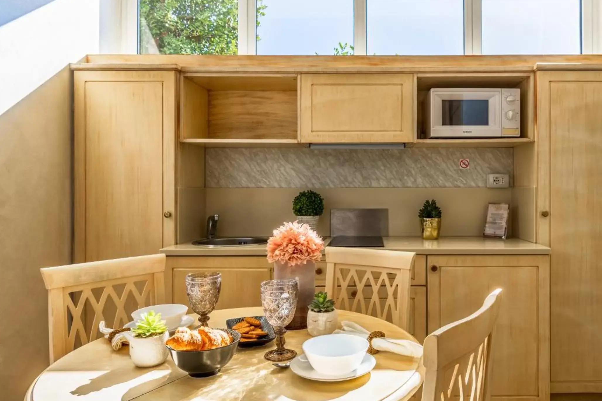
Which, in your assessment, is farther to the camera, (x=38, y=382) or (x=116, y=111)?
(x=116, y=111)

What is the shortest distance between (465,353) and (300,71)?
6.66 feet

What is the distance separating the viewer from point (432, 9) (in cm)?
299

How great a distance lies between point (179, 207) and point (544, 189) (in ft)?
6.51

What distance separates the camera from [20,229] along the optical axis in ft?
7.54

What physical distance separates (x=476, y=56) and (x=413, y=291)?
150cm

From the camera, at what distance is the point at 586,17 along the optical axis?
9.44 feet

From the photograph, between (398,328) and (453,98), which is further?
(453,98)

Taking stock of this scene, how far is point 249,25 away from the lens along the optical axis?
3119mm

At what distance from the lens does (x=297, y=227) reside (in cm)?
150

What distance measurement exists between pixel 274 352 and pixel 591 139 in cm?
209

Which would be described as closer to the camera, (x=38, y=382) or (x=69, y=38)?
(x=38, y=382)

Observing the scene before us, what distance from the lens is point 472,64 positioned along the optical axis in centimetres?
278

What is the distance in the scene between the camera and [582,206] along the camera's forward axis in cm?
235

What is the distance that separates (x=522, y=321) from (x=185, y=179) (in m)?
1.98

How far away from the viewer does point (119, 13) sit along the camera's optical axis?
3.22 metres

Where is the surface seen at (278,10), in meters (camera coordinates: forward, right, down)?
(3.10, -0.14, -1.25)

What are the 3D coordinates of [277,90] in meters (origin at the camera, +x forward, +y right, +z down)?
(3.00, -0.14, -0.70)

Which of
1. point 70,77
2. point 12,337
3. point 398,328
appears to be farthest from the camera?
point 70,77

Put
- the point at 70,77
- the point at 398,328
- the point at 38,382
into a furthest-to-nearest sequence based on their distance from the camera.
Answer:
the point at 70,77
the point at 398,328
the point at 38,382

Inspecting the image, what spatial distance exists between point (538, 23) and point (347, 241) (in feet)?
6.25

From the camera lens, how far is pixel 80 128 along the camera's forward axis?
2.65m

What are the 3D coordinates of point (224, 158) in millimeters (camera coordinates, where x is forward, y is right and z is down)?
(3086, -477, -269)
